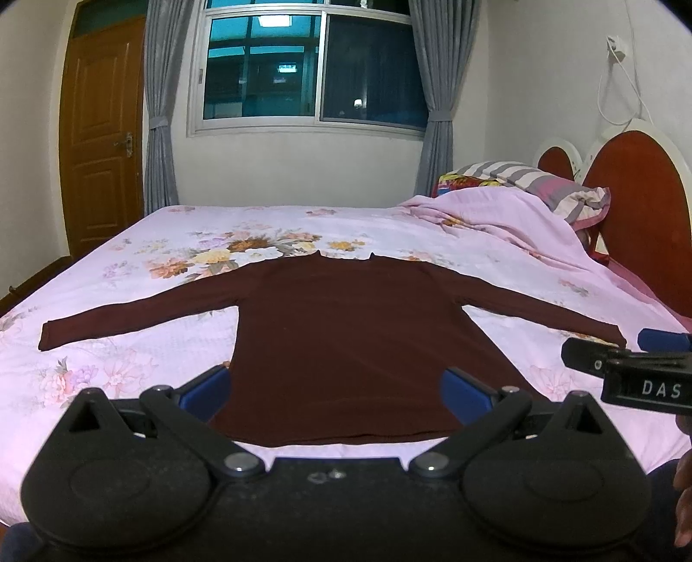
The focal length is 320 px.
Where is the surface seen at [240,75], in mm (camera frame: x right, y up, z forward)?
(-671, 1462, 1743)

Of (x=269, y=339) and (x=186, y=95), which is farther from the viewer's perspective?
(x=186, y=95)

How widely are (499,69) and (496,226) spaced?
5.327ft

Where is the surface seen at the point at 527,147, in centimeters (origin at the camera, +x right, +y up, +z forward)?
(114.2, 87.8, 156.3)

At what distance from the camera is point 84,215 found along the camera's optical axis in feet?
6.009

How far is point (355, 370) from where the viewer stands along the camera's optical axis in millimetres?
408

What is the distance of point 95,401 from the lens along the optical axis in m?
0.071

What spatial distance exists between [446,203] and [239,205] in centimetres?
140.0

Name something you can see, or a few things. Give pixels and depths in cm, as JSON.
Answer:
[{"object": "bed", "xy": [130, 277], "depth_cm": 63.8}]

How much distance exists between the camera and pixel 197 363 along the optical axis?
1.322 ft

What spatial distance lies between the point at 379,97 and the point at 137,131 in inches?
66.81

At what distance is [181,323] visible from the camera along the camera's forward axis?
0.493 metres

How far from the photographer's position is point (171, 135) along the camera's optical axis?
1.760m

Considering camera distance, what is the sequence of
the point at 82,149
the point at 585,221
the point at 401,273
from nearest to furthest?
1. the point at 401,273
2. the point at 585,221
3. the point at 82,149

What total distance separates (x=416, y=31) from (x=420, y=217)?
5.014ft

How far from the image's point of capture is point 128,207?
1.879 m

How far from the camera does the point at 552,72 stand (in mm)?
1172

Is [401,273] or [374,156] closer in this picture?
[401,273]
